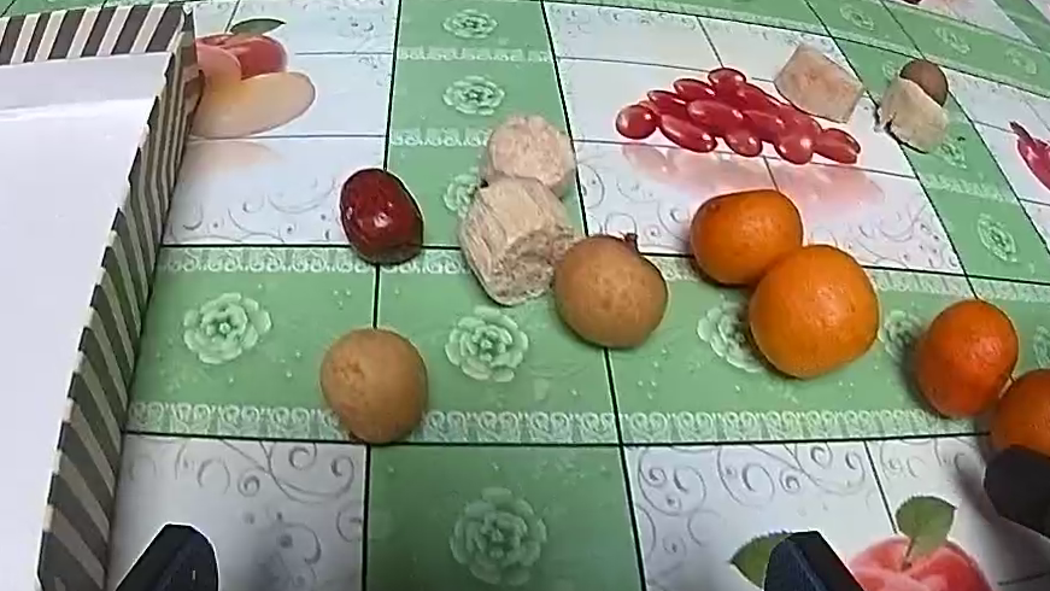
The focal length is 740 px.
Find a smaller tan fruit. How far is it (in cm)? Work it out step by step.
Pixel: (368, 373)
Endpoints: (373, 328), (373, 444)
Apparent span = 444 - 328 = 116 px
Real span ≈ 2.5 cm
Depth = focal length * real span / apparent span = 740 * 2.5 / 116 = 15.9 cm
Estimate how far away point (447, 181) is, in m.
0.219
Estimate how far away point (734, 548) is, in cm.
15.7
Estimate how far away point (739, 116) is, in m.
0.252
